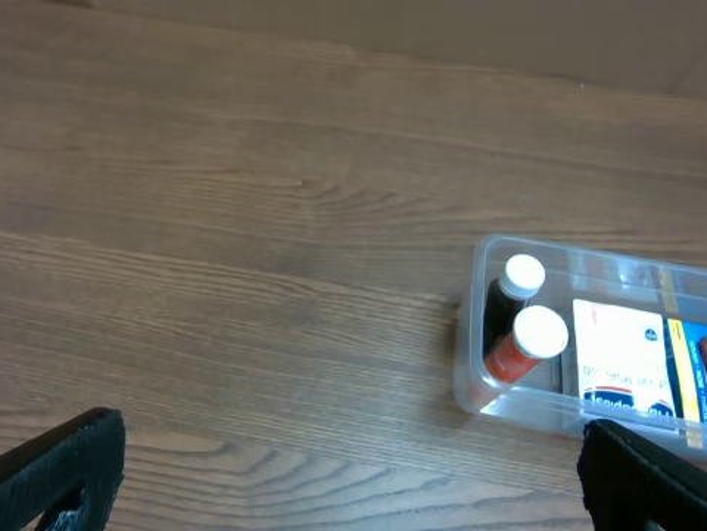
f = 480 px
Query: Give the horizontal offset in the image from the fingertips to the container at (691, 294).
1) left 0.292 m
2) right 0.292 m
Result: 2) right 0.292 m
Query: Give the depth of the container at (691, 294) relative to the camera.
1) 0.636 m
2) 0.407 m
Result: 2) 0.407 m
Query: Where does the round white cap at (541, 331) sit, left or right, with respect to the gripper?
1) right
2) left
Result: 1) right
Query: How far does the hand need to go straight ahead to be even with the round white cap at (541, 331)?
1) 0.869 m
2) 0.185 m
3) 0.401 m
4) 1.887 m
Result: 2) 0.185 m
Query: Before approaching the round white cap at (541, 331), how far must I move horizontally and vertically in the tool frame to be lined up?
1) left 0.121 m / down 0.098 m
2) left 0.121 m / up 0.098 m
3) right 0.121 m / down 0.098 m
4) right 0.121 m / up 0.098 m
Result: 3) right 0.121 m / down 0.098 m
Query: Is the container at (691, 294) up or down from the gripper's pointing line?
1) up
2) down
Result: 2) down
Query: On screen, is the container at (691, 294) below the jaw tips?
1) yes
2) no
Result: 2) no
